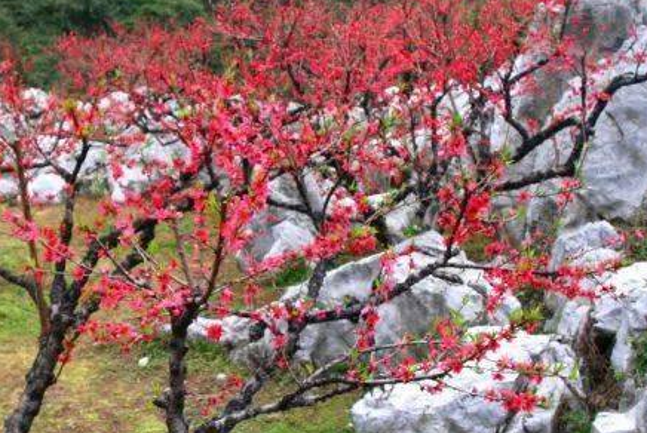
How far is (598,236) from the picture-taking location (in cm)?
1060

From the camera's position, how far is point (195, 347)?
35.8 ft

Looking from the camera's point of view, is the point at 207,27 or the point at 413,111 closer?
the point at 413,111

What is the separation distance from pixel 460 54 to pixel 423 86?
178 cm

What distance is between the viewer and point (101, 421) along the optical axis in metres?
9.00

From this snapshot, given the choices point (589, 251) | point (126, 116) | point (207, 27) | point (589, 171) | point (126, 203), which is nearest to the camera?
point (126, 203)

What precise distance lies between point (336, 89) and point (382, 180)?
1.86 m

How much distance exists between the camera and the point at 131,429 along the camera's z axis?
29.0 feet

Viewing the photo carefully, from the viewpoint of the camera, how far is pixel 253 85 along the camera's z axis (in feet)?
35.2

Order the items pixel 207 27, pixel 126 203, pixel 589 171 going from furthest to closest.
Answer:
pixel 207 27 → pixel 589 171 → pixel 126 203

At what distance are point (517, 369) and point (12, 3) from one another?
3441 centimetres

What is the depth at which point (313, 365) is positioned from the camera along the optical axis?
9907 millimetres

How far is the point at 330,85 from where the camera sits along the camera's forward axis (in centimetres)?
1339

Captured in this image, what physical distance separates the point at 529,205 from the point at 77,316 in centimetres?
887

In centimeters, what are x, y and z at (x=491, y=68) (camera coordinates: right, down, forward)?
(262, -233, 1408)

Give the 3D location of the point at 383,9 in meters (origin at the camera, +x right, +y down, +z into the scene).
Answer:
(1.36, -4.82, 20.52)

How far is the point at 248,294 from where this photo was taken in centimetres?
593

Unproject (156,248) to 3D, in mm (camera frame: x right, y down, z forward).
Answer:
(-1994, 378, 10263)

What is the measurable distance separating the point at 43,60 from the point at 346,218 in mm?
28320

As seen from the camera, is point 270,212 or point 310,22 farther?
point 310,22

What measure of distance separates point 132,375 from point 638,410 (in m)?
5.68

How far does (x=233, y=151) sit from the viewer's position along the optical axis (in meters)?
6.52

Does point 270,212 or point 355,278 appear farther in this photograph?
point 270,212
